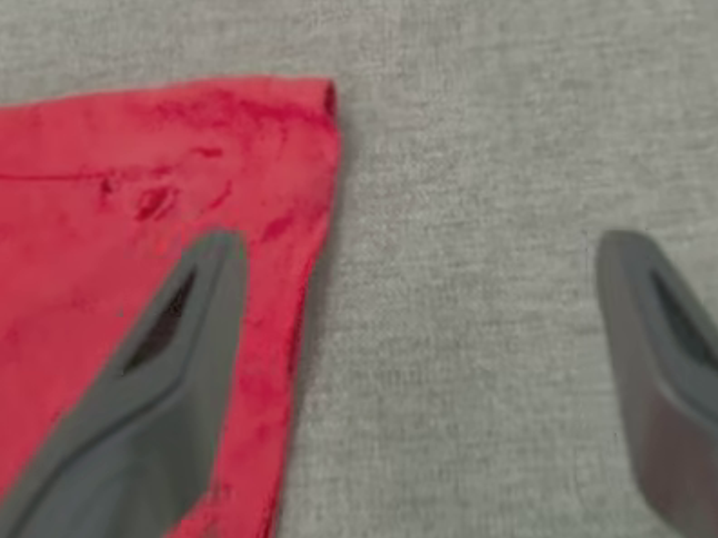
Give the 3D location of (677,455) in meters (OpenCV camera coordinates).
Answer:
(0.029, 0.017, 0.081)

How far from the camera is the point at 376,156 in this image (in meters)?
0.170

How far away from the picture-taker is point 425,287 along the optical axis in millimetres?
157

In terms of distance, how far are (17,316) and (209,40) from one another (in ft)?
0.231

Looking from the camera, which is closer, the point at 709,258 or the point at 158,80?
the point at 709,258

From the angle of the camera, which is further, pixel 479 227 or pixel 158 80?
pixel 158 80

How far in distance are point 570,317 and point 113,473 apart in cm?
9.2

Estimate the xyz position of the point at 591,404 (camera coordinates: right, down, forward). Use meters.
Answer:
(0.038, 0.022, 0.142)

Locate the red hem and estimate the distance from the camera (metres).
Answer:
[271,290], 0.160 metres

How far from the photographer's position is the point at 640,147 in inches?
6.18

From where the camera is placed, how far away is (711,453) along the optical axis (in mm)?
76

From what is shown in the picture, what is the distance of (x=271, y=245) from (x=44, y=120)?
0.064 metres

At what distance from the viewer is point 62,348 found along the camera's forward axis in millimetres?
167

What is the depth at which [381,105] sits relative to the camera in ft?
0.573

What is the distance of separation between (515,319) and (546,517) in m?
0.032

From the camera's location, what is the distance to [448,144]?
0.167 m

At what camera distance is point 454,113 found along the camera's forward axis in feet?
0.556
